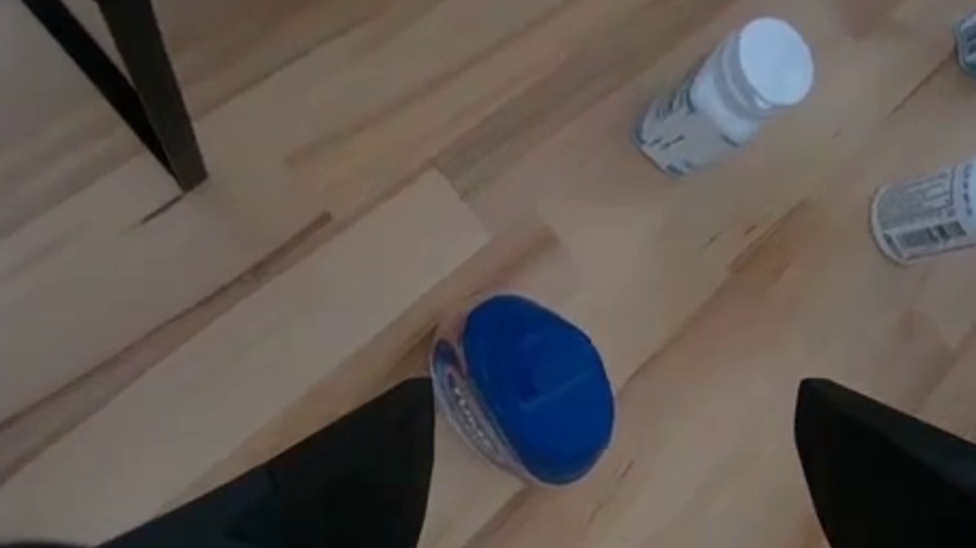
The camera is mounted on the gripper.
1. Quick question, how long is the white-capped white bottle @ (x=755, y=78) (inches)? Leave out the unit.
3.5
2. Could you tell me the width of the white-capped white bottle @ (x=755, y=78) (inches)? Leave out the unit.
1.5
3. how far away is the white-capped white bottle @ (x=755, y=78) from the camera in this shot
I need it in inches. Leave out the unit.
11.2
